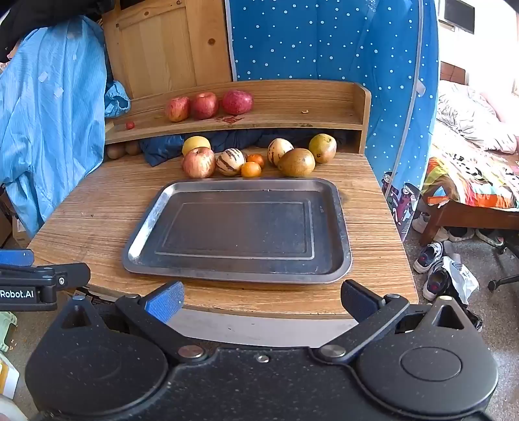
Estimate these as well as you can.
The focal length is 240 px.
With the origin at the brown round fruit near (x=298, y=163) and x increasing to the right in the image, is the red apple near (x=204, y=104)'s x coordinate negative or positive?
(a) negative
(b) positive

(a)

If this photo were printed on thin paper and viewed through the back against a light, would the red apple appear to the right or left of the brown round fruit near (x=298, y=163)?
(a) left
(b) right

(b)

